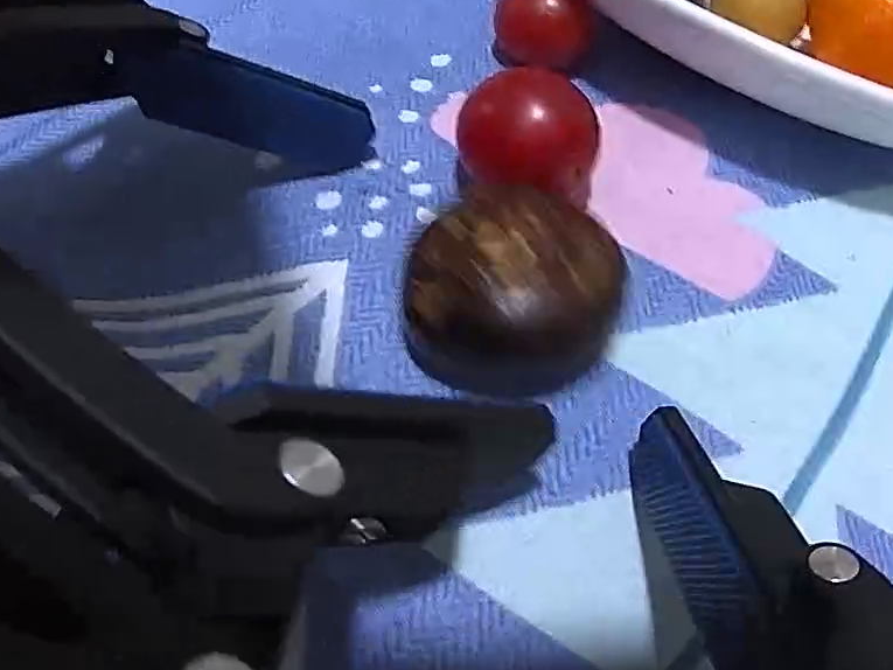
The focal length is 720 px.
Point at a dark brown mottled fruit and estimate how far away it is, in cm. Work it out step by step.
Pixel: (515, 277)
Endpoints: (405, 271), (617, 310)
Span in pixels = sqrt((617 - 405)^2 + (310 - 271)^2) = 216 px
Real span ≈ 4.0 cm
Distance = focal length * real span / span in pixels = 720 * 4.0 / 216 = 13.3 cm
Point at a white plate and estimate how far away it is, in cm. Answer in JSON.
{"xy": [728, 61], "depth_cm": 15.7}
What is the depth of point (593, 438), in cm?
12.9
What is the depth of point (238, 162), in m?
0.18
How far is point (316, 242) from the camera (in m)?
0.16
